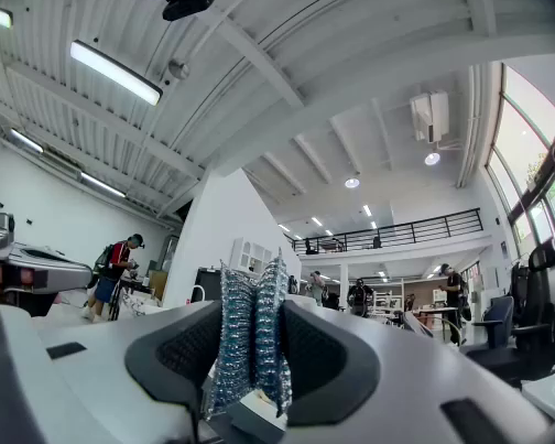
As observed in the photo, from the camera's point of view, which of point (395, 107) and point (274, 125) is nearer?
point (274, 125)

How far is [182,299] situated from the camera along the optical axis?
157.6cm

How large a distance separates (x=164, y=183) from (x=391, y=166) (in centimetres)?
756.9

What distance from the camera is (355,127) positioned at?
4.946 meters

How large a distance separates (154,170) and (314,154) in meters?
5.578

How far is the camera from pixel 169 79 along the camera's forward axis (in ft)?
3.926

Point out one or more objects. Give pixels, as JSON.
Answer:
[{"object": "blue-silver mesh scrubber", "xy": [245, 352]}]

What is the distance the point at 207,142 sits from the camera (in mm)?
2032

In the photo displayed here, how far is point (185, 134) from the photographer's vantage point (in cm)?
190.6

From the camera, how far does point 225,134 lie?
75.00 inches

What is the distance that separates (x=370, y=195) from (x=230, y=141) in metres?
6.160

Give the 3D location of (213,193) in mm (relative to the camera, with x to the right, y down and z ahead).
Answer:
(-877, -397, 2162)

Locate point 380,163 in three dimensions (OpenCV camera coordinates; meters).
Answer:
(4.069, -2.257, 5.965)

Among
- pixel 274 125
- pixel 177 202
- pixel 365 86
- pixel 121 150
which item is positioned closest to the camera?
pixel 365 86

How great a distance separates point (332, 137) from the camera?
5.603 m

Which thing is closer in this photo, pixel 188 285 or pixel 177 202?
pixel 188 285

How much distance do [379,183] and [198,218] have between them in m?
6.792

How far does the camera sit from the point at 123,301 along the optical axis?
49.47 inches
